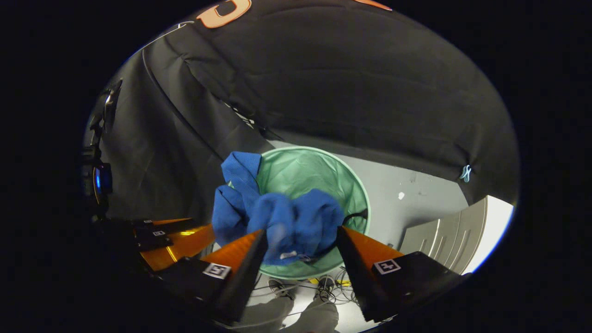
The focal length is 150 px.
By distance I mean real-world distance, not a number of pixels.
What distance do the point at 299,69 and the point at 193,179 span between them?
3.075 feet

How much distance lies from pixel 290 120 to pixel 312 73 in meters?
0.376

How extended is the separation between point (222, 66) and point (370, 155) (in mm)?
1017

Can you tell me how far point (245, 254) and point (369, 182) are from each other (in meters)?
0.828

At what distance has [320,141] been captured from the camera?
915mm

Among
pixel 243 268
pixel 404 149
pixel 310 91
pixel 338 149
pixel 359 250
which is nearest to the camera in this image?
pixel 243 268

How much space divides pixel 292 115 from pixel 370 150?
20.08 inches

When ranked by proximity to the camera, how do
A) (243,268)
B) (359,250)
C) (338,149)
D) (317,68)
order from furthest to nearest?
(338,149), (317,68), (359,250), (243,268)

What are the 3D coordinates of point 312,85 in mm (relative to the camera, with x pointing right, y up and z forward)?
(62, 400, 523)

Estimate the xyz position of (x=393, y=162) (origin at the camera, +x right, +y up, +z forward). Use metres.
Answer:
(0.591, 0.055, 0.772)

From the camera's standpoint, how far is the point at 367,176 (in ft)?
2.663

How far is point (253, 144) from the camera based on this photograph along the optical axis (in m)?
1.040

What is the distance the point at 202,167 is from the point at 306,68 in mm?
884

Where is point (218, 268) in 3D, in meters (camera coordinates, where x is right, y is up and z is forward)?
(-0.053, -0.076, 0.068)

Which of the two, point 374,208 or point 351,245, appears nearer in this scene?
point 351,245

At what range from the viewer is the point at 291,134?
94.3 cm

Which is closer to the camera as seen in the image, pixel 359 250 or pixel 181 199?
pixel 359 250

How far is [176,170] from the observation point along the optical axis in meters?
0.691

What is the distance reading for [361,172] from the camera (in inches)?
32.99

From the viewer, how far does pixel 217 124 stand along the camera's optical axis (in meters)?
0.788

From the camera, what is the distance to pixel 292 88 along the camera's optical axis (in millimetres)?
568

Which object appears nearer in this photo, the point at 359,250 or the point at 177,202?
the point at 359,250

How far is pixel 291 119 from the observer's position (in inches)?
31.25
